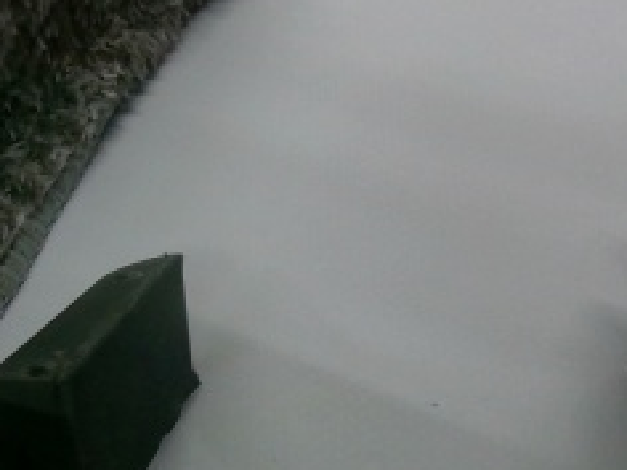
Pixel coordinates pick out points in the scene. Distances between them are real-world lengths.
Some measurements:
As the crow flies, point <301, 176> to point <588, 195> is sixty millimetres.
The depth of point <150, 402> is eighty-five millimetres.
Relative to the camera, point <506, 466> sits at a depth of ninety-two millimetres.
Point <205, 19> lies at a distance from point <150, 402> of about one hundred six millimetres.
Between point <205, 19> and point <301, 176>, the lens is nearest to point <301, 176>.
